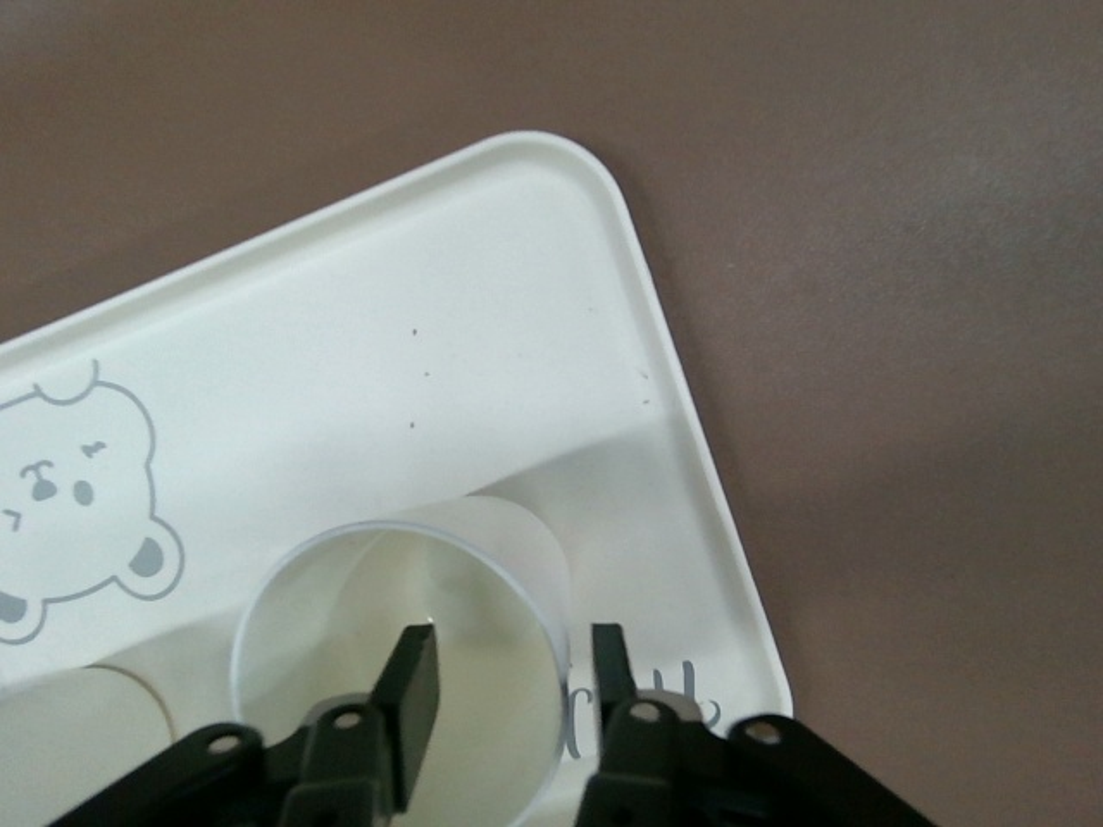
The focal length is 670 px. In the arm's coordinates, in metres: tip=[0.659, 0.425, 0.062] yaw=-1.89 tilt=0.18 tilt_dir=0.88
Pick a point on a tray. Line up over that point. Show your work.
Tray: pixel (450, 335)
Where the gripper would land: (553, 583)
Offset right in the picture ≈ -0.033 m
Offset up in the picture ≈ 0.084 m
Picture right, in the arm's axes = (cos(yaw), sin(yaw)) = (cos(-1.89), sin(-1.89)) = (-0.314, -0.949)
Picture up, in the arm's axes = (-sin(yaw), cos(yaw)) = (0.949, -0.314)
Move = offset right × picture right + offset up × picture up = -0.033 × (-0.314, -0.949) + 0.084 × (0.949, -0.314) = (0.090, 0.005) m
Goal = tip + move = (0.659, 0.425) + (0.090, 0.005) = (0.749, 0.430) m
Length of the move = √(0.090² + 0.005²) = 0.090 m
Already lined up (within 0.02 m)? 0.090 ≥ 0.02, so no
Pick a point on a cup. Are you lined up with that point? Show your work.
Cup: pixel (488, 748)
Where the gripper would land: (553, 583)
Offset right in the picture ≈ -0.008 m
Offset up in the picture ≈ -0.027 m
Picture right, in the arm's axes = (cos(yaw), sin(yaw)) = (cos(-1.89), sin(-1.89)) = (-0.314, -0.949)
Picture up, in the arm's axes = (-sin(yaw), cos(yaw)) = (0.949, -0.314)
Move = offset right × picture right + offset up × picture up = -0.008 × (-0.314, -0.949) + (-0.027) × (0.949, -0.314) = (-0.023, 0.016) m
Goal = tip + move = (0.659, 0.425) + (-0.023, 0.016) = (0.636, 0.441) m
Length of the move = √((-0.023)² + 0.016²) = 0.028 m
Lined up (within 0.02 m)? 0.028 ≥ 0.02, so no
